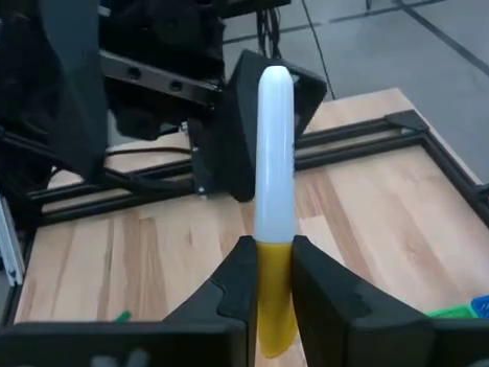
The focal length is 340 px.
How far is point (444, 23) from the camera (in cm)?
254.0
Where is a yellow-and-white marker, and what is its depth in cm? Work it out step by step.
Location: (275, 158)
Opposite edges: (273, 66), (276, 355)
Size in the image = sqrt((276 - 273)^2 + (355 - 66)^2) = 289 px
Physical size ≈ 8.7 cm
Distance = focal length * physical size / size in the image = 340 * 8.7 / 289 = 10.2 cm
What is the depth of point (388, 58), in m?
2.330
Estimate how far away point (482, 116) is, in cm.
186.3
